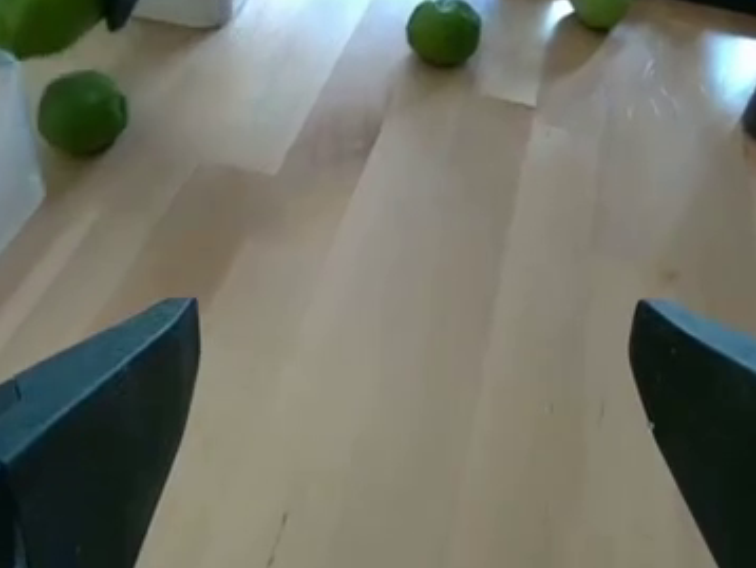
Query: Which side should I shove the white basket at pixel (178, 3) from, right or left, so it slides out of the frame across the more distant side edge?
(A) left
(B) right
Result: (A)
Query: Would the white basket at pixel (178, 3) be on the left or right hand side of a person facing the camera head-on?
(A) left
(B) right
Result: (B)
